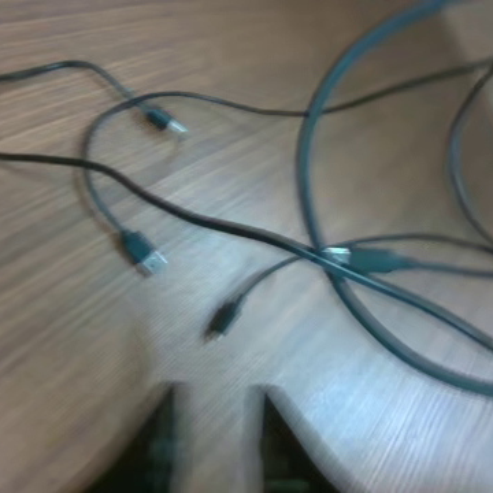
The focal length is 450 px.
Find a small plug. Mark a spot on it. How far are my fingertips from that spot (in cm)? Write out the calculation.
Where the fingertips would meet: pixel (218, 405), depth ≈ 9.5 cm
Small plug: pixel (144, 255), depth ≈ 29.1 cm
Ahead = object depth − fingertip depth = 29.1 − 9.5 = 19.6 cm
Right of the fingertips ≈ -5.0 cm
Down from the fingertips ≈ -2.9 cm
Total distance = √(ahead² + right² + down²) = √(19.6² + (-5.0)² + (-2.9)²) = 20.4 cm
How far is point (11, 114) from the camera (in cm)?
26.9
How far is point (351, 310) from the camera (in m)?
0.408
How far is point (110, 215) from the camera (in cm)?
29.0
